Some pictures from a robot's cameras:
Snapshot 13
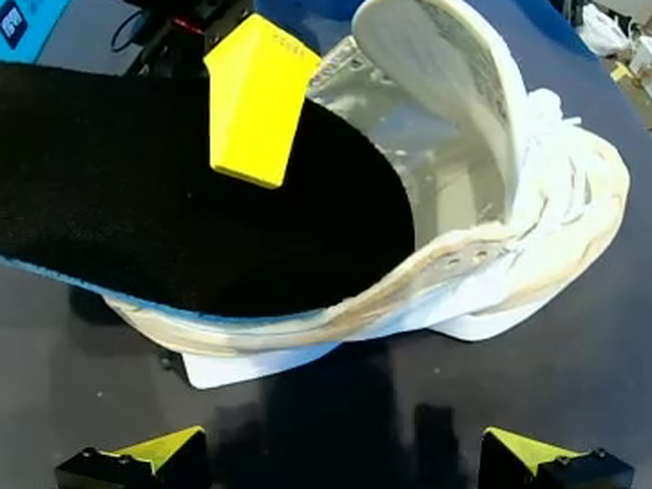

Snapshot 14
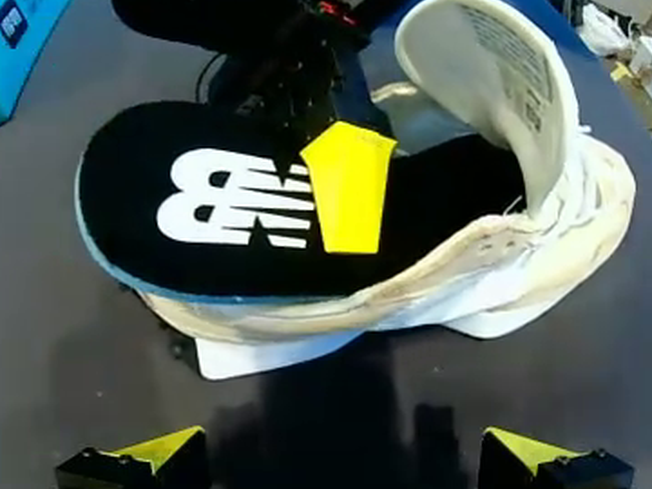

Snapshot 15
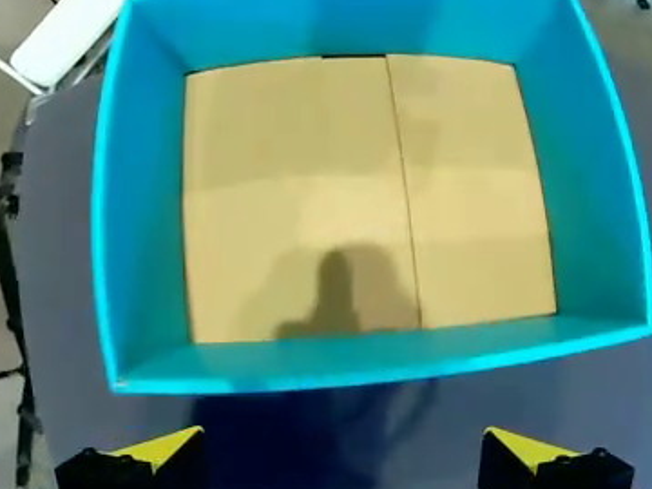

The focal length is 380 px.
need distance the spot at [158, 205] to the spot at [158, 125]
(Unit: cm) 7 centimetres
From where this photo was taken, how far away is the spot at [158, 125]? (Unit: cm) 30 centimetres
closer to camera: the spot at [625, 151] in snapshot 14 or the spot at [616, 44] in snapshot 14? The spot at [625, 151] in snapshot 14
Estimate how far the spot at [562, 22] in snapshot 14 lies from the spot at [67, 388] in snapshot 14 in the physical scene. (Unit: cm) 60 centimetres
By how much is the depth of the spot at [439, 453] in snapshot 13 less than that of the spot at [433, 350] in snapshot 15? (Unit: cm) 6 centimetres
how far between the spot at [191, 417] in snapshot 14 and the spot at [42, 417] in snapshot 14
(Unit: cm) 11 centimetres
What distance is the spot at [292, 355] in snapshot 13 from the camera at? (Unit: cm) 18 centimetres
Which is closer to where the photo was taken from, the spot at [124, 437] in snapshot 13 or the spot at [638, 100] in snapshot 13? The spot at [124, 437] in snapshot 13
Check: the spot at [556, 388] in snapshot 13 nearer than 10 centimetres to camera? No
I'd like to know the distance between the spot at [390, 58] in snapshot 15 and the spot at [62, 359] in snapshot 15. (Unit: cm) 48 centimetres
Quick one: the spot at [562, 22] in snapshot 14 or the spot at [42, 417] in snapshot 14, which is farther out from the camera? The spot at [562, 22] in snapshot 14
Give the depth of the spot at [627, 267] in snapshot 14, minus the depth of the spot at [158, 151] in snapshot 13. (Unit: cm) 13 centimetres
